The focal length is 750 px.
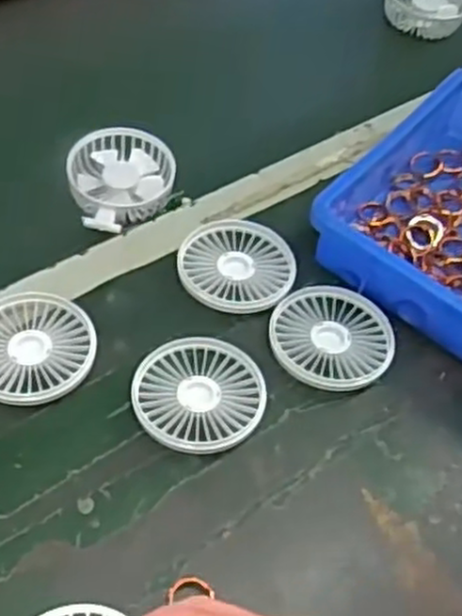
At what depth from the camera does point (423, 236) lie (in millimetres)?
609

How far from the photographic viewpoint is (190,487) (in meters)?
0.475

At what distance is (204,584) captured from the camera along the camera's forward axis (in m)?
0.436

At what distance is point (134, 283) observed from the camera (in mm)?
557

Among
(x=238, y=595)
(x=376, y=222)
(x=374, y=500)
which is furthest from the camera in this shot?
(x=376, y=222)

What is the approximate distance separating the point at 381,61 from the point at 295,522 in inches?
21.43

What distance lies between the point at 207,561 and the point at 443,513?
157mm

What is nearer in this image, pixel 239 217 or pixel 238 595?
pixel 238 595

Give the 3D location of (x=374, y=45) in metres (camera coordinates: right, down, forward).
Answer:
(0.156, -0.286, 0.828)

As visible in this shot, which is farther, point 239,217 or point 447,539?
point 239,217

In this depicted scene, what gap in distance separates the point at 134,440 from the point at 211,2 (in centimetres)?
56.0

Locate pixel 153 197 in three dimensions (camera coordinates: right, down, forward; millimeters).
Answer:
(-64, -92, 618)

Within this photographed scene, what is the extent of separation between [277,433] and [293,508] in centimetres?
5.2

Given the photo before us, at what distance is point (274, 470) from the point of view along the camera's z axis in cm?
49.0

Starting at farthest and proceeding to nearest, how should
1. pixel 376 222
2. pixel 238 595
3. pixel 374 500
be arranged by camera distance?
pixel 376 222 → pixel 374 500 → pixel 238 595

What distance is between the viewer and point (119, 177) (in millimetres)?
633

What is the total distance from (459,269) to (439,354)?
0.079 metres

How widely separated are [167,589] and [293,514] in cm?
9.2

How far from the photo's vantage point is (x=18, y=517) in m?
0.450

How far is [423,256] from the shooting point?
0.602 m

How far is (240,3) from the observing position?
33.27 inches

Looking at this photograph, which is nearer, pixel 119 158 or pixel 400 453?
pixel 400 453

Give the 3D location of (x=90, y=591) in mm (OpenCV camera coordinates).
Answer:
(-82, 166, 434)
